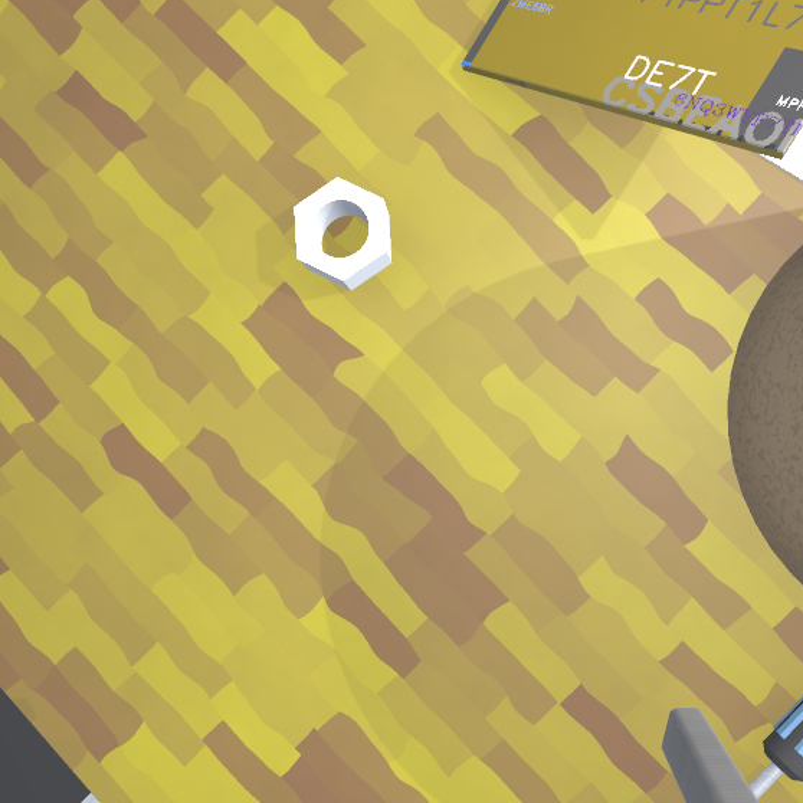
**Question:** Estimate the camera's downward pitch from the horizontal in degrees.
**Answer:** 85

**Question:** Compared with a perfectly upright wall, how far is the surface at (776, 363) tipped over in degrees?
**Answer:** 1

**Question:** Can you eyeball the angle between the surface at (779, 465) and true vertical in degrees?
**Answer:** 1

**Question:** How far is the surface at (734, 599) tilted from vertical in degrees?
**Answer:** 90

